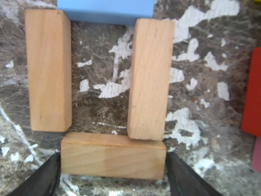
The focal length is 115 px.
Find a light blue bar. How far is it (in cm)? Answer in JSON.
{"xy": [105, 5], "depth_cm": 7.2}
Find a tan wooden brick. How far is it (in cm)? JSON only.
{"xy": [112, 161], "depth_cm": 8.5}
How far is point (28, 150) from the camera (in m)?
0.098
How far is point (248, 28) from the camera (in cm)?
8.7
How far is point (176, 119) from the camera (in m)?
0.095
